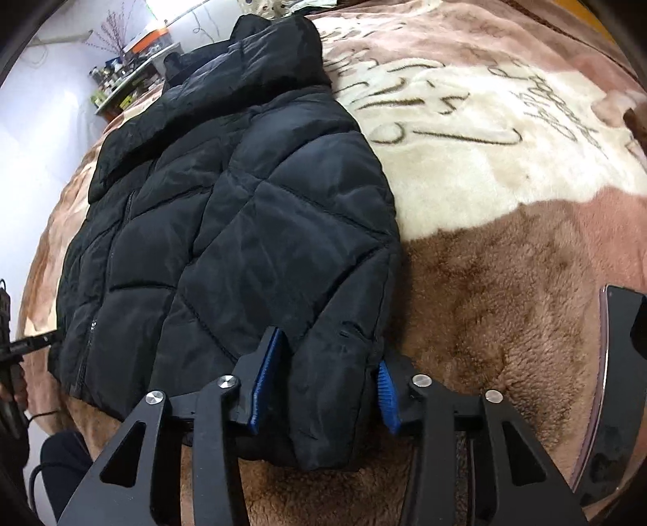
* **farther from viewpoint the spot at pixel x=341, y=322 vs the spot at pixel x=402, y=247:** the spot at pixel x=402, y=247
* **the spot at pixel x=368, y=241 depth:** 103 millimetres
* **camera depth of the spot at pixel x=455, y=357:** 103 millimetres
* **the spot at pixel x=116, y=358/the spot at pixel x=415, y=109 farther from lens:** the spot at pixel x=415, y=109
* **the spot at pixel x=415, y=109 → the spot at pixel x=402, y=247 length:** 155 millimetres
